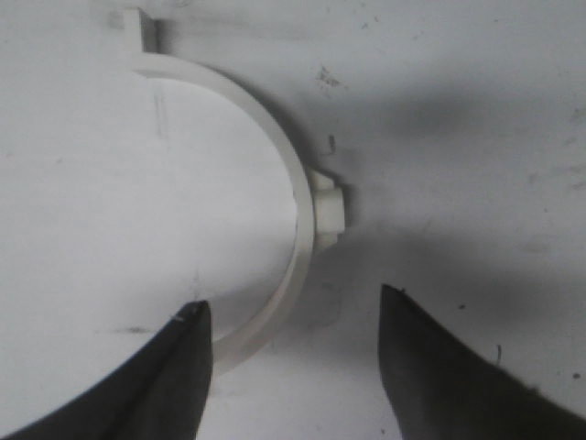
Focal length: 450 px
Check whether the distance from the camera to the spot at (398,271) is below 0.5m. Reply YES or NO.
YES
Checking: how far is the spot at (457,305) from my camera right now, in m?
0.192m
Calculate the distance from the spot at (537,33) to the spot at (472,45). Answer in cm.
2.7cm
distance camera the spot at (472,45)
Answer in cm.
18.0cm
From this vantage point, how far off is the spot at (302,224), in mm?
171mm
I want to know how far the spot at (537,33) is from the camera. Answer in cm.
18.1cm
